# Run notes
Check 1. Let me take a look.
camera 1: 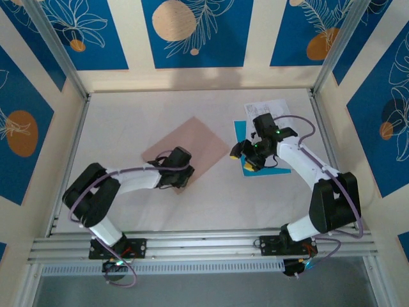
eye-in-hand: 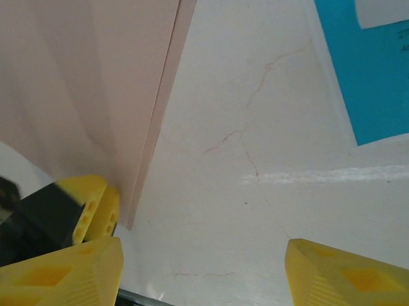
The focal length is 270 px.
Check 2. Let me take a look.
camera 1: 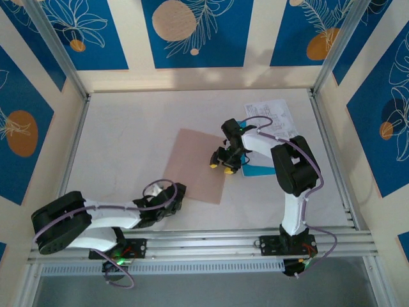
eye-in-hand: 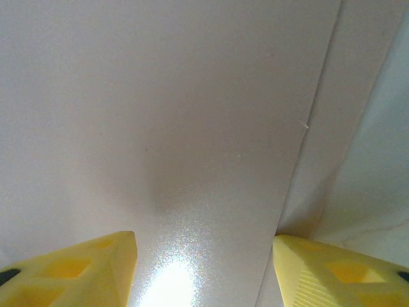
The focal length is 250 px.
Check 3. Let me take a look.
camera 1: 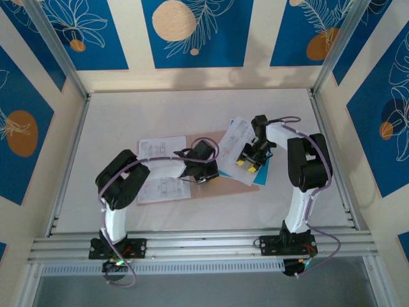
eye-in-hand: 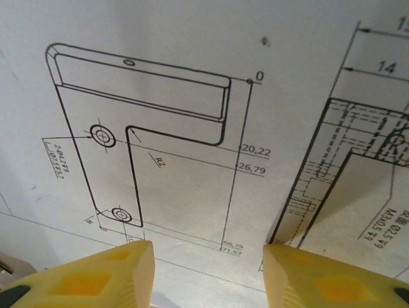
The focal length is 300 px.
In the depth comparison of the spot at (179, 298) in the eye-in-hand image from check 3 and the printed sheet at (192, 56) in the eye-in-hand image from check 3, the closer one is the printed sheet at (192, 56) in the eye-in-hand image from check 3.
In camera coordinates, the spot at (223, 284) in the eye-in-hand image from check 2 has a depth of 12.0 centimeters.
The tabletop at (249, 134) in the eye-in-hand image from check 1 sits 18.2 centimeters from the camera.
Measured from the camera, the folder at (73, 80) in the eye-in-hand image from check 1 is 25.2 centimeters away.
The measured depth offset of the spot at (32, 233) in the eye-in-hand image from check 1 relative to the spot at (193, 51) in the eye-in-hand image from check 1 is 3.5 centimeters.
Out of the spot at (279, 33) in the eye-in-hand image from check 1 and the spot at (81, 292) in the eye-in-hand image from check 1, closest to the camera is the spot at (81, 292) in the eye-in-hand image from check 1.
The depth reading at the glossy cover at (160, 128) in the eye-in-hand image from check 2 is 8.1 centimeters.
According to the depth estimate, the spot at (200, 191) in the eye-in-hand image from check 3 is 8.0 centimeters from the camera.
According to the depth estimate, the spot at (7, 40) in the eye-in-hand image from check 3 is 6.4 centimeters from the camera.
